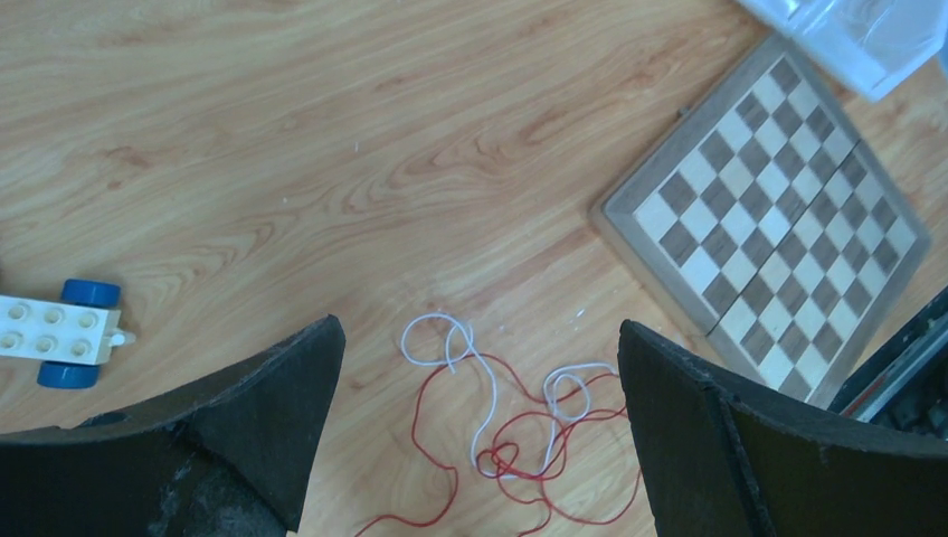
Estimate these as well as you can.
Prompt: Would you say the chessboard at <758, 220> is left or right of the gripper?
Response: Right.

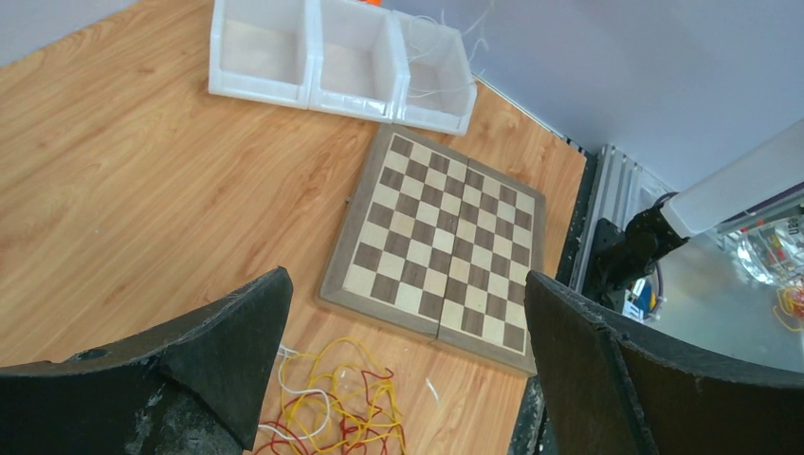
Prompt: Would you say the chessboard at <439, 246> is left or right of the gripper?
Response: Right.

